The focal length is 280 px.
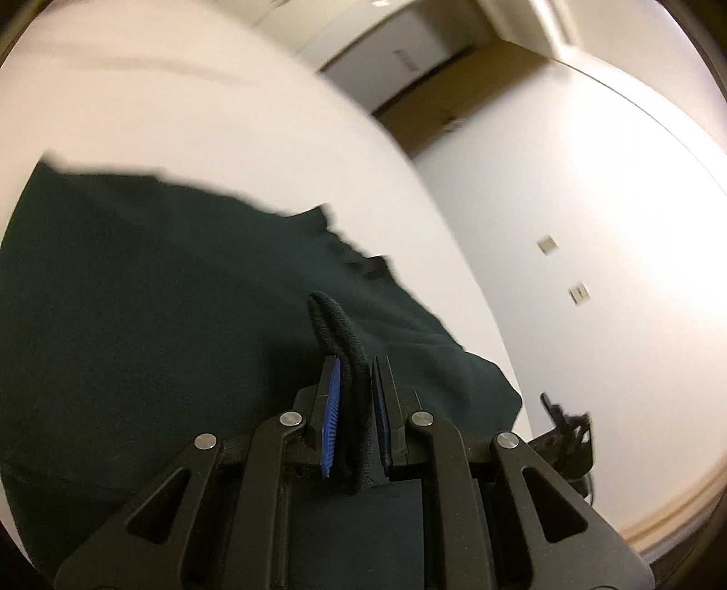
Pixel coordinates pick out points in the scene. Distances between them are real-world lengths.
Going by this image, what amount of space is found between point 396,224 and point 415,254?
0.217 ft

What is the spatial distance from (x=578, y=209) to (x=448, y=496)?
187.2 cm

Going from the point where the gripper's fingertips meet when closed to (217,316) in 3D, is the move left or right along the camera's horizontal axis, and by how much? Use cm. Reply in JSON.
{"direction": "left", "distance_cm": 8.1}

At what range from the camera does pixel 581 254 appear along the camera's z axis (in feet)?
4.000

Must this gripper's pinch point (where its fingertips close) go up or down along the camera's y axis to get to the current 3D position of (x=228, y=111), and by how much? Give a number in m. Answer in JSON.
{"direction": "up", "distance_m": 0.266}

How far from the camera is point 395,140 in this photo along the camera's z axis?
2.405 m

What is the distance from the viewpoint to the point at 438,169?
205.0cm

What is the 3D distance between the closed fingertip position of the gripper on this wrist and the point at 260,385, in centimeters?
5.6

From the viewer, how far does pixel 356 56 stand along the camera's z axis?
2.239 m

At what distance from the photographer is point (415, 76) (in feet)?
8.892

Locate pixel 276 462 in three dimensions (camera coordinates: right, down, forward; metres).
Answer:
(-0.022, 0.045, 0.063)

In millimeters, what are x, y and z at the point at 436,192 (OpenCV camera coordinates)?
(609, -773, 2009)

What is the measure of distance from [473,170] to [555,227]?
771mm

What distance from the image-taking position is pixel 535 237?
143.5 centimetres

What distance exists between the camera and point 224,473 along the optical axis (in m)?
0.062

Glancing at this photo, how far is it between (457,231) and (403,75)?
2381 mm

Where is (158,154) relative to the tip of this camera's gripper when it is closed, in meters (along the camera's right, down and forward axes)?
(-0.158, -0.145, 0.031)

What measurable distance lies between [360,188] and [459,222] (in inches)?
61.13

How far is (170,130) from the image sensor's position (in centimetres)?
18.3

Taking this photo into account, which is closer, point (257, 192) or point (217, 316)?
point (217, 316)

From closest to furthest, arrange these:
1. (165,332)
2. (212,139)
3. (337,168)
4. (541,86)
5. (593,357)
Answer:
(165,332) → (212,139) → (337,168) → (593,357) → (541,86)

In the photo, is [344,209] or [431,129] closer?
[344,209]

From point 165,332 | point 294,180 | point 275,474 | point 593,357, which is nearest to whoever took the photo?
point 275,474

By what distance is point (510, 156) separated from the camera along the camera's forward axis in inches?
64.06

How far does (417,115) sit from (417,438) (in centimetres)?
287.0

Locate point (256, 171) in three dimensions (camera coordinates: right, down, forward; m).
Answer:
(-0.103, -0.124, 0.256)

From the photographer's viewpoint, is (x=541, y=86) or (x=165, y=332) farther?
(x=541, y=86)
